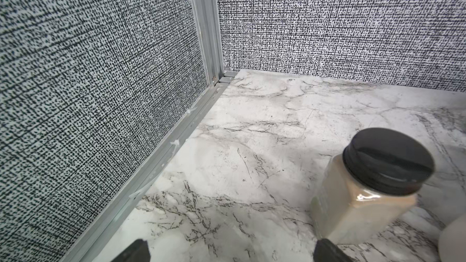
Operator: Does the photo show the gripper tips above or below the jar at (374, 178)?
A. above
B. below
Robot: B
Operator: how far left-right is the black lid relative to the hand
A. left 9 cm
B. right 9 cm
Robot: B
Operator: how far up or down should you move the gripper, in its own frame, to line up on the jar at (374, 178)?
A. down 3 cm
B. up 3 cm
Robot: B
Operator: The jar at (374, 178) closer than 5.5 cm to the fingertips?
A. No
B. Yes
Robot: A
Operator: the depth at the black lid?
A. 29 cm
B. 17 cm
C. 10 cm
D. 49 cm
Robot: C
